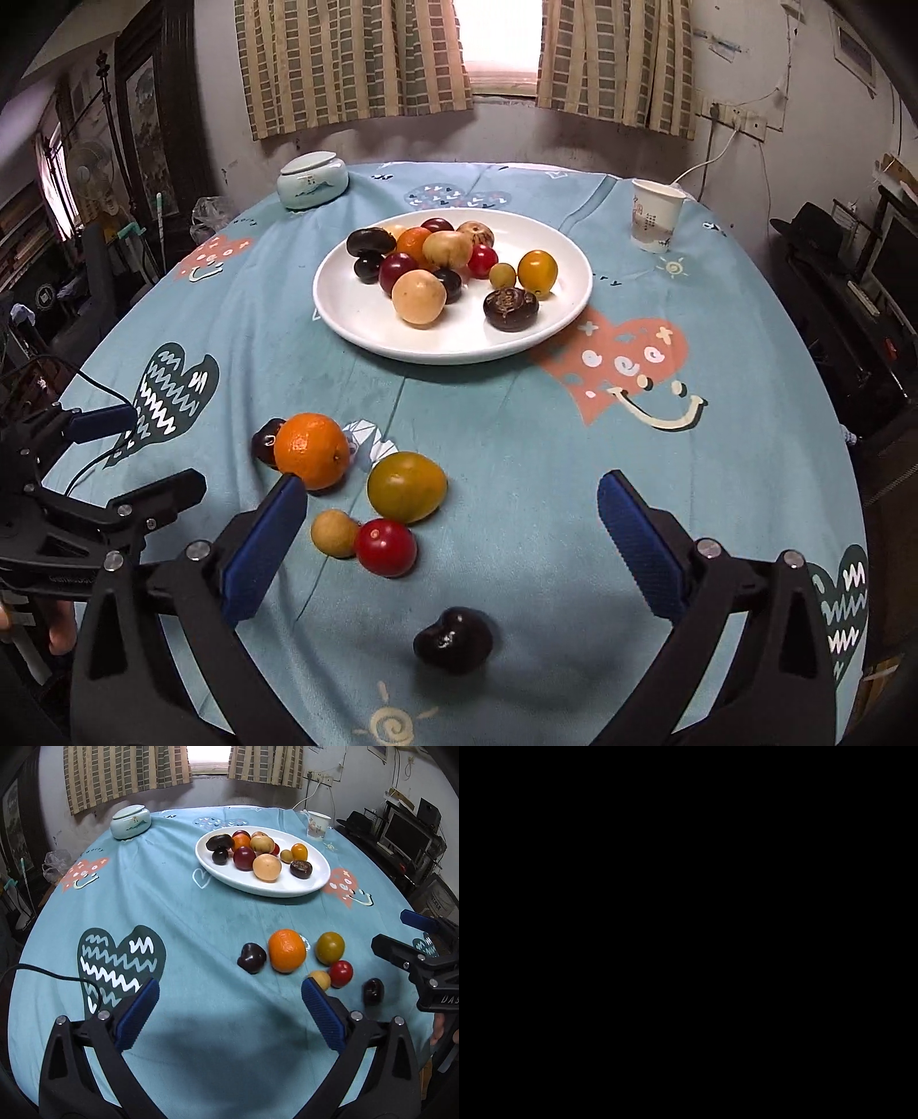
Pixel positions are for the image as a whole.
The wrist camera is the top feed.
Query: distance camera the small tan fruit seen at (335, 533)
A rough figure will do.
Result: It's 163 millimeters away.
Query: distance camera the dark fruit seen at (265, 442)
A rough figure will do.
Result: It's 203 millimeters away.
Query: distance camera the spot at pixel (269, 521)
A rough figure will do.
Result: It's 81 millimeters away.
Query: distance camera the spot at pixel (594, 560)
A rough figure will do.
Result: It's 162 millimeters away.
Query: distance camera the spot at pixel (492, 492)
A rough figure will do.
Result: It's 196 millimeters away.
